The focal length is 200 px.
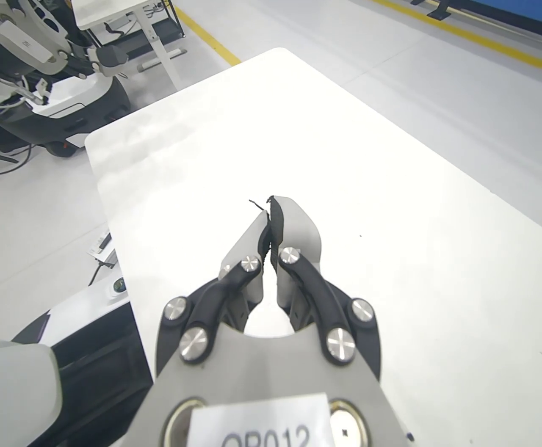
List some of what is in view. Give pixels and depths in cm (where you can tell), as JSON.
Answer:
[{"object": "zip tie", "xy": [256, 204]}, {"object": "bare tabletop", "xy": [381, 190], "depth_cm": 33.5}]

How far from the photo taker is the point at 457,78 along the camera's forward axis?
1282 millimetres

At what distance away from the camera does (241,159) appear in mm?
392

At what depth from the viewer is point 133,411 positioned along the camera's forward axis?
0.54 metres

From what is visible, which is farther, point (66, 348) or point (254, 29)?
point (254, 29)

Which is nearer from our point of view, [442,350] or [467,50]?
[442,350]

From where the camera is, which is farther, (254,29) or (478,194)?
(254,29)

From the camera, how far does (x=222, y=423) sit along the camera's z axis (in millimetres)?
44

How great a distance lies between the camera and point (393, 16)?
1603 mm

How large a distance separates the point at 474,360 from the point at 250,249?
33.5cm

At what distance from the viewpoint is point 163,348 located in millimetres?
61

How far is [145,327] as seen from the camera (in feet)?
0.90

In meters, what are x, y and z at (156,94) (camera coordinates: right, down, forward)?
(-0.999, -1.009, 1.605)

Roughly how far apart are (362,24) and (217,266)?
229.4 centimetres

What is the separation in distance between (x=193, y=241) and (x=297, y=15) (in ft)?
8.02

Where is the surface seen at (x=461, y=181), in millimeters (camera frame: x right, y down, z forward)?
(319, -53, 326)

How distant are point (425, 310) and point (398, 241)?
0.321ft

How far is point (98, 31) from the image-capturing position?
1.96 metres
